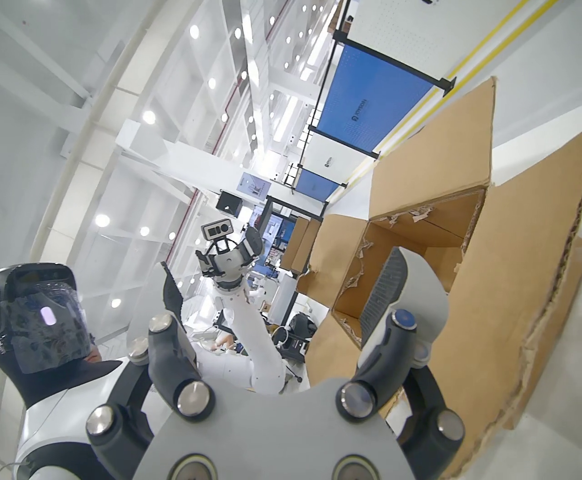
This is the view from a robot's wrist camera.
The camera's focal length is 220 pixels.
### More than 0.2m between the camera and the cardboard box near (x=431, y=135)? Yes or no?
yes

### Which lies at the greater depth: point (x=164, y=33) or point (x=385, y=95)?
point (x=164, y=33)

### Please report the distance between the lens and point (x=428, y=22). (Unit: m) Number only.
1.50

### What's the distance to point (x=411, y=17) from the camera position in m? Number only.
1.51

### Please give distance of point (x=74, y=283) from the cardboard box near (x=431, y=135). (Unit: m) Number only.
0.74

